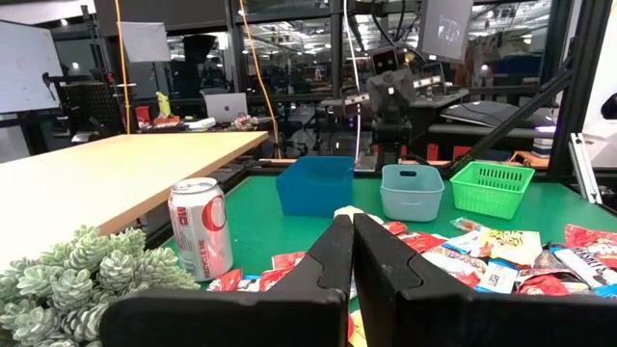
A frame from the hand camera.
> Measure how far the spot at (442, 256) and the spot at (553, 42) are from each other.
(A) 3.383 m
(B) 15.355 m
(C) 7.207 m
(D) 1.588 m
A
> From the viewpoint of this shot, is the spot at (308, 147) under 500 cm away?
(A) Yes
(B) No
A
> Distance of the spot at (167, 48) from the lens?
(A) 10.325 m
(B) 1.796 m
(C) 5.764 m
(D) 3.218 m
D
